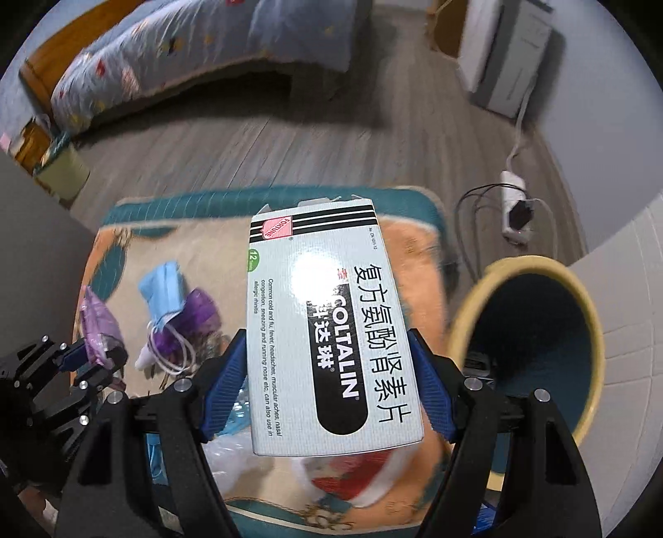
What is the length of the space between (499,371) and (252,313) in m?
0.466

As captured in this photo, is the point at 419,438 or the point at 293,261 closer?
the point at 419,438

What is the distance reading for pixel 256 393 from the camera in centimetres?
9.4

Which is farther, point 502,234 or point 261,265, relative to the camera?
point 502,234

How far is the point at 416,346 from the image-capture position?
0.099 metres

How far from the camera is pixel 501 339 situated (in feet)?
1.208

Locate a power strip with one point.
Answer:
[507,187]

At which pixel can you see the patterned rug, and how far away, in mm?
(207, 248), 273 mm

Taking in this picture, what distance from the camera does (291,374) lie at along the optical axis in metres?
0.097

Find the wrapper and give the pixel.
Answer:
(97, 315)

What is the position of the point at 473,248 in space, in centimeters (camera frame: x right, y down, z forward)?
(33.1, -5.2, 51.2)

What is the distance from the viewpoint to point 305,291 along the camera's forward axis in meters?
0.114

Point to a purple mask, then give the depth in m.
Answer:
(199, 315), 0.230 m

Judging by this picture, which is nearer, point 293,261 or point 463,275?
point 293,261

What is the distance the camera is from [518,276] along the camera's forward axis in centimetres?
21.9

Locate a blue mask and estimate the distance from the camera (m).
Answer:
[164, 290], 0.218 m

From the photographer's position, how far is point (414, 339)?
0.101m

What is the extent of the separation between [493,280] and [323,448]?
215 millimetres

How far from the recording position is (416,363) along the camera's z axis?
0.097m

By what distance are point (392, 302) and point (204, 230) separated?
9.96 inches

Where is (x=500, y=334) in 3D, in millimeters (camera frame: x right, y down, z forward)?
(305, 113, 366)

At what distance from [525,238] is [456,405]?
24.53 inches
